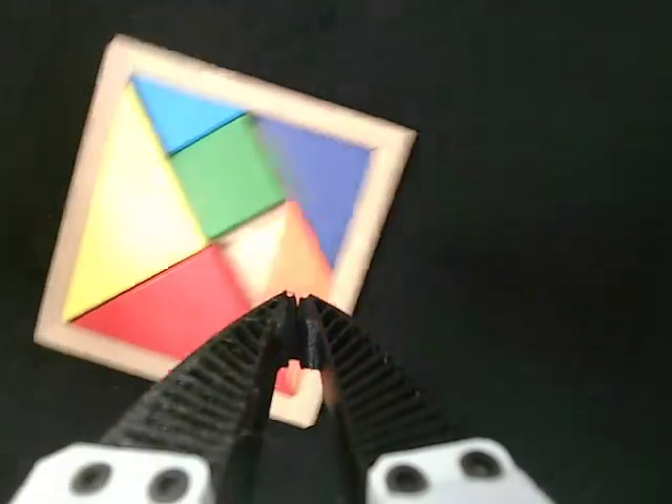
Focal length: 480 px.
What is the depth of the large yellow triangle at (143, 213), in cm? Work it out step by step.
Physical size ~ 4.4 cm
Endpoints: (91, 200), (198, 227)
Size in pixels = sqrt((198 - 91)**2 + (227 - 200)**2) = 110 px
Distance = focal length * physical size / size in pixels = 480 * 4.4 / 110 = 19.2 cm
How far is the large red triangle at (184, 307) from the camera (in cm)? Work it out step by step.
Physical size ~ 5.4 cm
Endpoints: (122, 341), (237, 279)
Size in pixels = sqrt((237 - 122)**2 + (341 - 279)**2) = 131 px
Distance = focal length * physical size / size in pixels = 480 * 5.4 / 131 = 19.8 cm
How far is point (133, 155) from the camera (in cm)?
18.5
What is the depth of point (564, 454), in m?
0.191
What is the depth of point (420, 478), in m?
0.076
